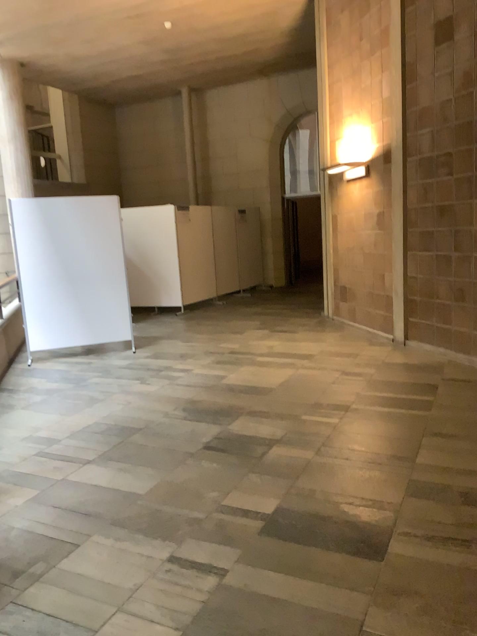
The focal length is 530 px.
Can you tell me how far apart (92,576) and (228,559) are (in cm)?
60

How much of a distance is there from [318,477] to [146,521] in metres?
1.01

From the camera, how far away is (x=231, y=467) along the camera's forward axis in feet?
10.7

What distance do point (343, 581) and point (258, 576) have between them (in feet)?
1.15

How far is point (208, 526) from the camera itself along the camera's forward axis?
2.63 metres

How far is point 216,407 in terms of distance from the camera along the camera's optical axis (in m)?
4.37

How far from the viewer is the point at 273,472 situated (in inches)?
125

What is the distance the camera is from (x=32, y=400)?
474cm

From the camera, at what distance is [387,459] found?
3242mm

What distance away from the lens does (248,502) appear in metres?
2.84

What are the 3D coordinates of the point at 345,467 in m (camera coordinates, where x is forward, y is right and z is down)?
(3.18, 0.64, 0.91)

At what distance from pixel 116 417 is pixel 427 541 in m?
2.60

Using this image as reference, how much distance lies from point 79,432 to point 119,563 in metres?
1.74

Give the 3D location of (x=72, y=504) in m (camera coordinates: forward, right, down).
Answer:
(2.92, -0.93, 1.04)

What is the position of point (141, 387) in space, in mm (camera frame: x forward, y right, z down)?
(4953, -918, 670)

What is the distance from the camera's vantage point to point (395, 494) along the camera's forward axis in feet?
9.29

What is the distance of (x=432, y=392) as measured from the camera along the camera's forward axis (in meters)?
4.36
